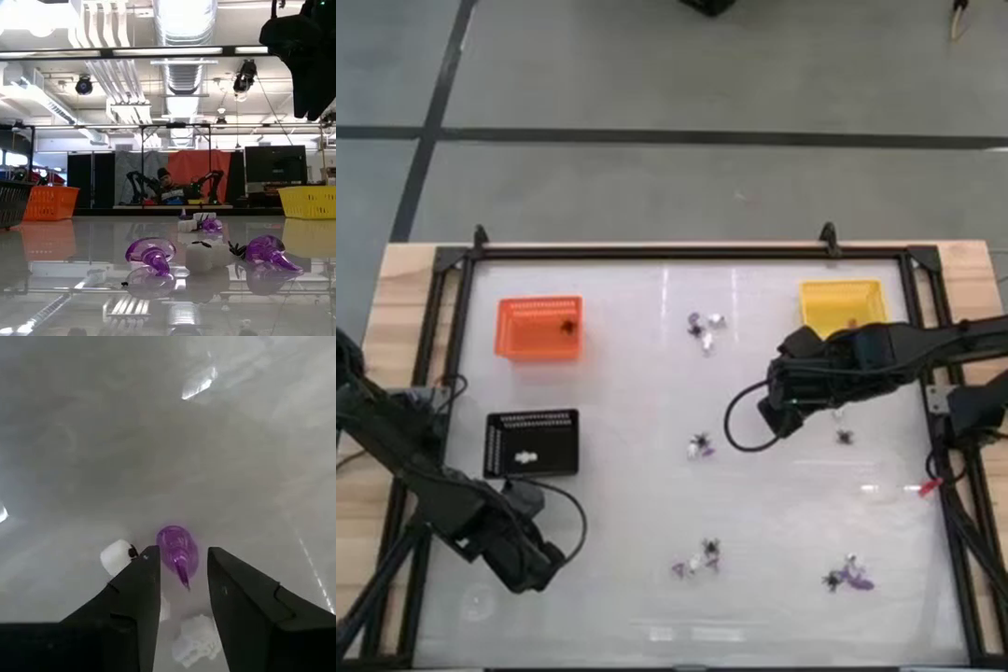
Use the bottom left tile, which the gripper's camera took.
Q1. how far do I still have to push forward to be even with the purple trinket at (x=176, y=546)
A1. 0.5 inches or so.

